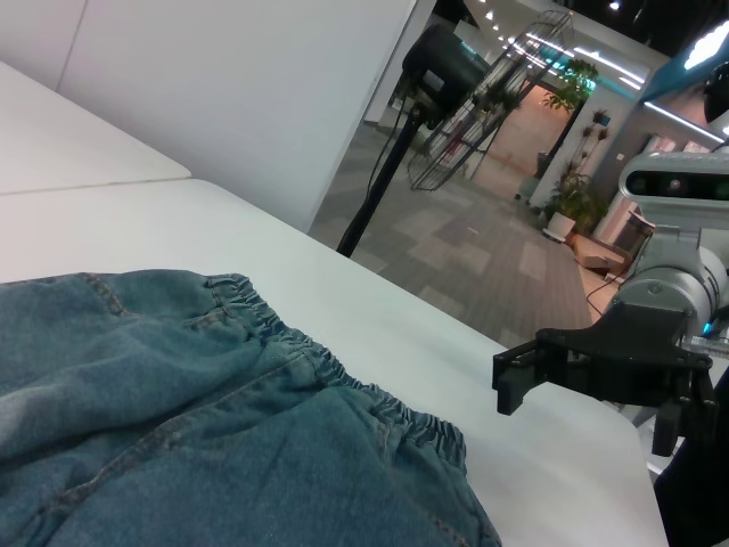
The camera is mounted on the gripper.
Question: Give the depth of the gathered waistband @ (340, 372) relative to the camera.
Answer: About 492 millimetres from the camera.

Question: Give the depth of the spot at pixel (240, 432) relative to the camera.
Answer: About 391 millimetres from the camera.

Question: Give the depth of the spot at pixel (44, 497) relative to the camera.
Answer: About 276 millimetres from the camera.

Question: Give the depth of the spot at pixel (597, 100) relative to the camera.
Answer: About 4947 millimetres from the camera.

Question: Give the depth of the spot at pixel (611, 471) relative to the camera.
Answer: About 594 millimetres from the camera.

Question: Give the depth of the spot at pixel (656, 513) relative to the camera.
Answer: About 557 millimetres from the camera.

